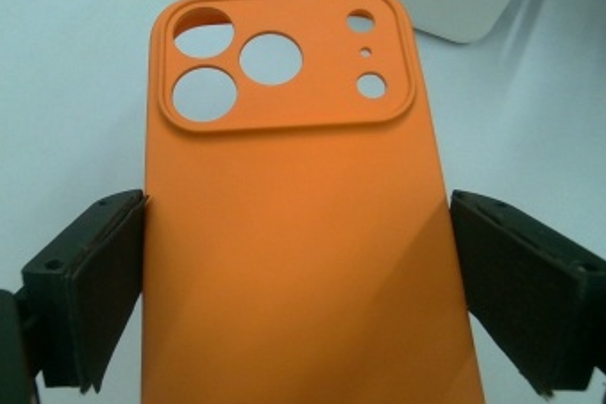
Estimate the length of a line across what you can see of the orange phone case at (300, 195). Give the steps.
Actual size: about 6.6 cm
Edges: (151, 195), (444, 195)
Apparent size = 444 - 151 = 293 px
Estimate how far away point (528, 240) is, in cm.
6.6
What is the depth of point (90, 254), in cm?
6.7
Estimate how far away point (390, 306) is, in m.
0.08
